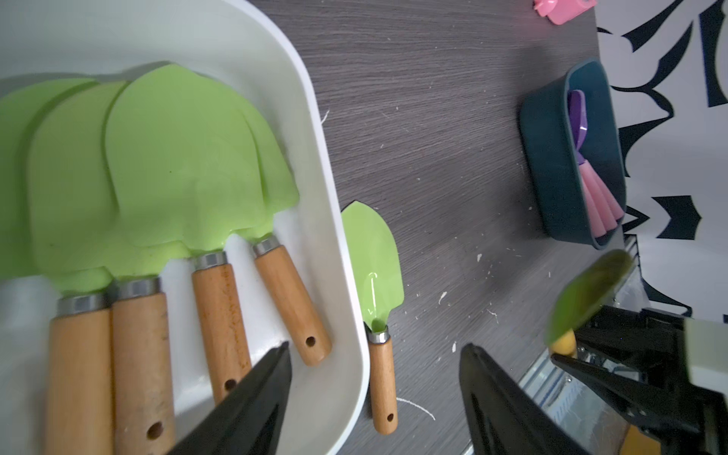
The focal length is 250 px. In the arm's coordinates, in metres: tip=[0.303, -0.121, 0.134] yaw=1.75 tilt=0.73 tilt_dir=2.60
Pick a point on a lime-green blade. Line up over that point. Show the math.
Lime-green blade: at (370, 239)
Spot straight below the gripper: (305, 308)
Gap right in the picture ≈ 0.066 m
Gap up in the picture ≈ 0.042 m
Picture right, in the arm's axes = (cos(yaw), sin(yaw)) = (cos(1.75), sin(1.75)) = (-0.178, 0.984)
Picture up, in the arm's axes = (-sin(yaw), cos(yaw)) = (-0.984, -0.178)
Move = gap right · picture right + gap up · picture up = 0.066 · (-0.178, 0.984) + 0.042 · (-0.984, -0.178) = (-0.053, 0.057) m
Target = tip + move = (0.303, -0.121) + (-0.053, 0.057) = (0.250, -0.064) m
Length of the move = √((-0.053)² + 0.057²) = 0.078 m
Lined up to begin with (within 0.02 m)? 0.078 ≥ 0.02, so no
